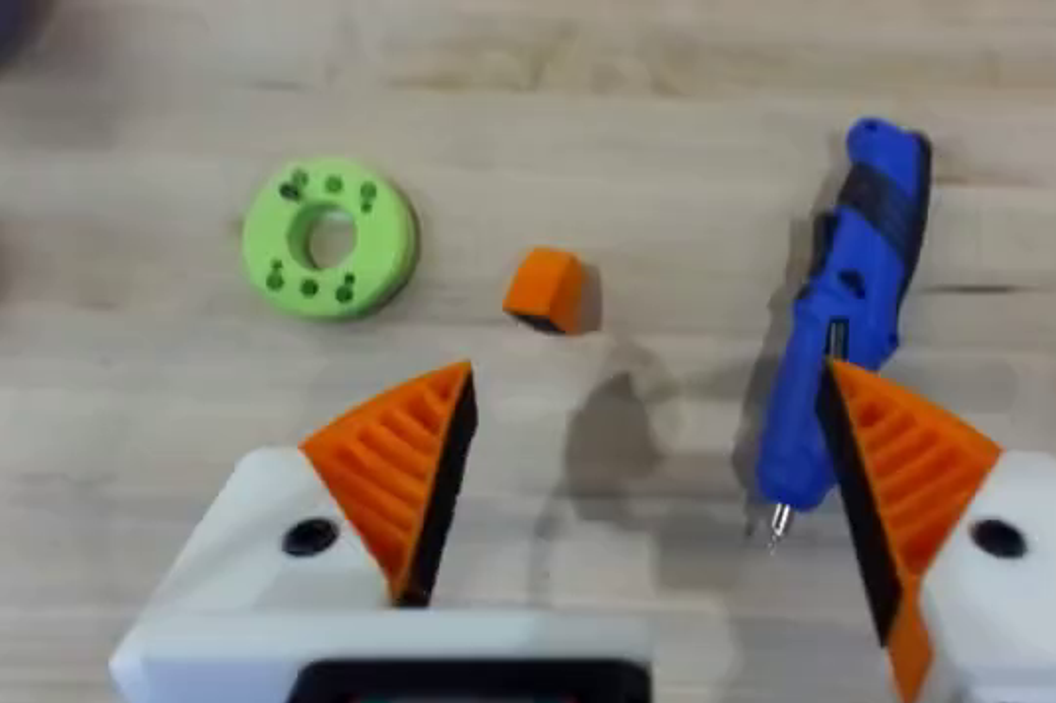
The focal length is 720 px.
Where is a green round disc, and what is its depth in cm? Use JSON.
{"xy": [320, 186], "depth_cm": 38.4}
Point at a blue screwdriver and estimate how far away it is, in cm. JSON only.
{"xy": [867, 235], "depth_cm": 35.5}
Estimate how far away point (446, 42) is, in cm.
41.3
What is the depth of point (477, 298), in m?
0.40
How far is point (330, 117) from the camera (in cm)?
41.0
